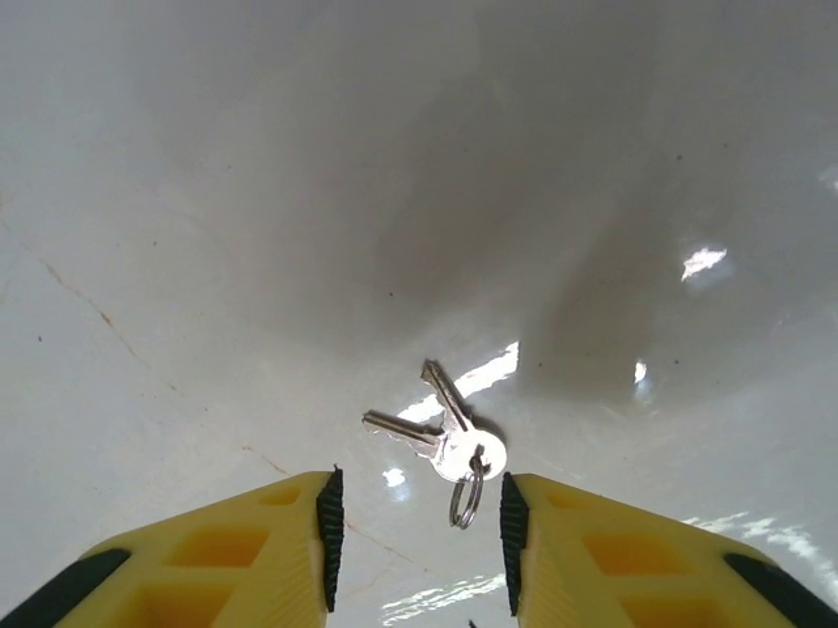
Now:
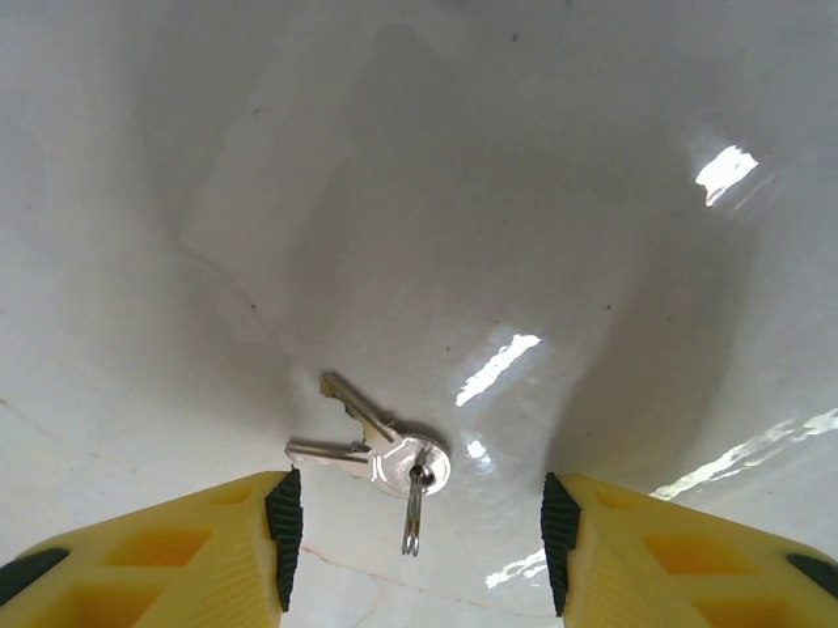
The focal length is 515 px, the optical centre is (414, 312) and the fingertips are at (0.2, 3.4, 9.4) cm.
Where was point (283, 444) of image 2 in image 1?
[361, 414]
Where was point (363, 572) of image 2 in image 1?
[380, 544]
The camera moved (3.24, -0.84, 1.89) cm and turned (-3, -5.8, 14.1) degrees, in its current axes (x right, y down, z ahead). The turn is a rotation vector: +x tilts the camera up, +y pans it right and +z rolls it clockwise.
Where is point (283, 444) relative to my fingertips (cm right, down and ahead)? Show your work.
Match in image 1: (361, 414)
Lens distortion: small
Without the rotation = (361, 414) rotated by (3, 5.8, -14.1) degrees = (436, 390)
Parallax in x = 436 - 283 = 153 px
Pixels from centre = 436 - 414 = 22 px
Depth = (focal length * move right - pixels from centre * move ahead) / parallax = (515 * 3.24 - 22 * 1.89) / 153 = (1668.6 - 41.58) / 153 = 1627.02 / 153 = 10.6 cm
Right of the camera = (x - centre x) * depth / focal length = (283 - 414) * 10.6 / 515 = -2.7 cm
Down from the camera = (y - centre y) * depth / focal length = (444 - 312) * 10.6 / 515 = 2.7 cm
From the fingertips = (right, down, depth) - fingertips = (-2.7, 2.7, 10.6) - (0.2, 3.4, 9.4) = (-2.9, -0.7, 1.2) cm
Between the fingers? maybe
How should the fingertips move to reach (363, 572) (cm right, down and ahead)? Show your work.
Match in image 1: (380, 544)
Lens distortion: small
Without the rotation = (380, 544) rotated by (3, 5.8, -14.1) degrees = (485, 508)
Parallax in x = 485 - 363 = 122 px
Pixels from centre = 485 - 414 = 71 px
Depth = (focal length * move right - pixels from centre * move ahead) / parallax = (515 * 3.24 - 71 * 1.89) / 122 = (1668.6 - 134.19) / 122 = 1534.41 / 122 = 12.6 cm
Right of the camera = (x - centre x) * depth / focal length = (363 - 414) * 12.6 / 515 = -1.2 cm
Down from the camera = (y - centre y) * depth / focal length = (572 - 312) * 12.6 / 515 = 6.4 cm
From the fingertips = (right, down, depth) - fingertips = (-1.2, 6.4, 12.6) - (0.2, 3.4, 9.4) = (-1.4, 3.0, 3.2) cm
Between the fingers? no
